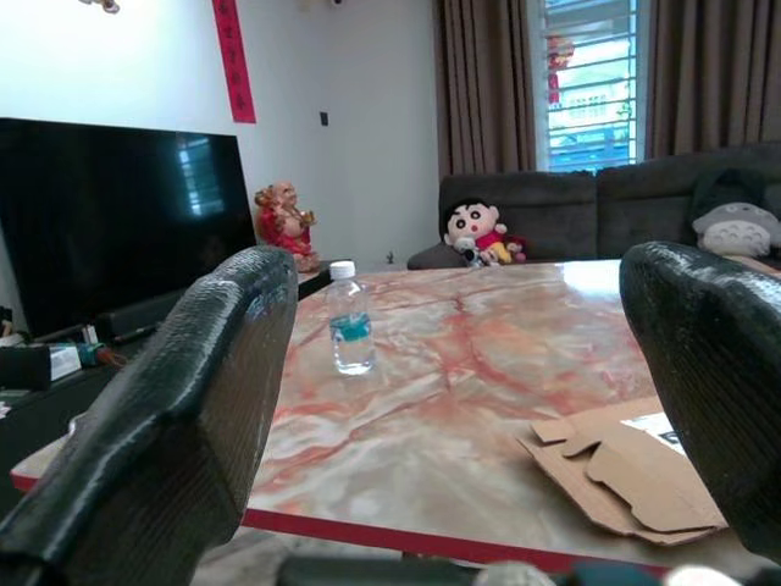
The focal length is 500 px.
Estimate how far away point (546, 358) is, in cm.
59.4
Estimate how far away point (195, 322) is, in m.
0.07
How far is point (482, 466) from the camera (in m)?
0.40
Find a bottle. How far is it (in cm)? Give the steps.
Pixel: (348, 298)
Opposite edges: (342, 262), (356, 373)
Size in the image = sqrt((356 - 342)^2 + (373 - 262)^2) = 112 px
True size: about 13.9 cm
Distance from the camera = focal length * true size / size in the image = 500 * 13.9 / 112 = 62.1 cm
